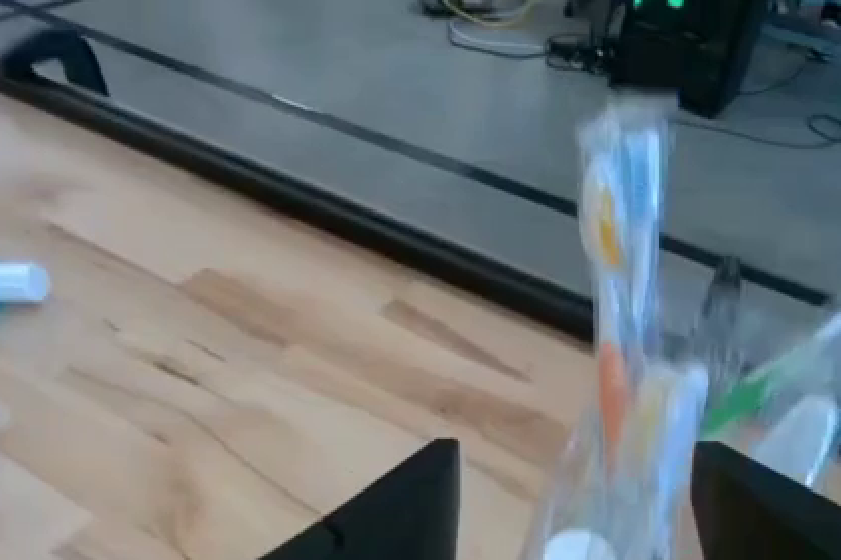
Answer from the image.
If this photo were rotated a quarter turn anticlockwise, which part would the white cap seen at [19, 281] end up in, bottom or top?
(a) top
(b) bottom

(b)

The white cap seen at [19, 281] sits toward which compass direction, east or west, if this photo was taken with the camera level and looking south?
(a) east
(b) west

(a)

